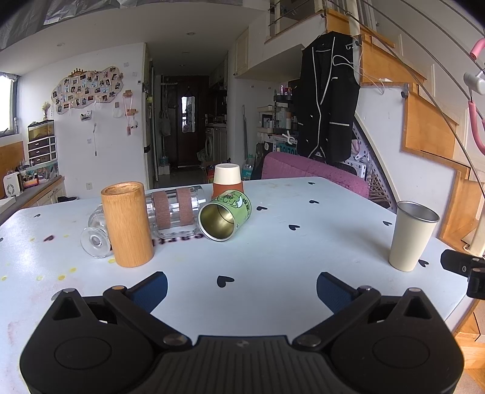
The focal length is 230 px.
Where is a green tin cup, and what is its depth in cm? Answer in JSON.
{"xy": [221, 216], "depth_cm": 40.0}
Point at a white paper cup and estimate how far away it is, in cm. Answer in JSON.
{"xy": [416, 220], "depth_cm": 26.2}
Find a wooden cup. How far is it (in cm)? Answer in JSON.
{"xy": [123, 200], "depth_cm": 27.7}
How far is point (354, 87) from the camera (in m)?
0.737
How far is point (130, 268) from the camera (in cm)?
31.6
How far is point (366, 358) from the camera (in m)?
0.045
